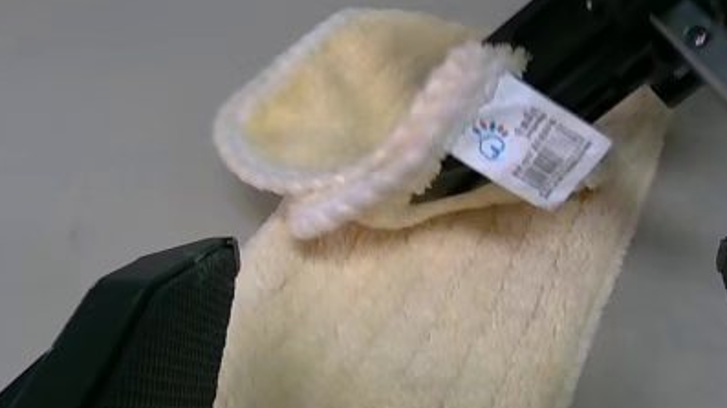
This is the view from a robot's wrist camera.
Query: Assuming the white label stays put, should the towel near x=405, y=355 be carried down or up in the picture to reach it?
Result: Up
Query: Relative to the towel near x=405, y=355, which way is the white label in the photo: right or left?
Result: Right
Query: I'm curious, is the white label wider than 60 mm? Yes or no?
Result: No
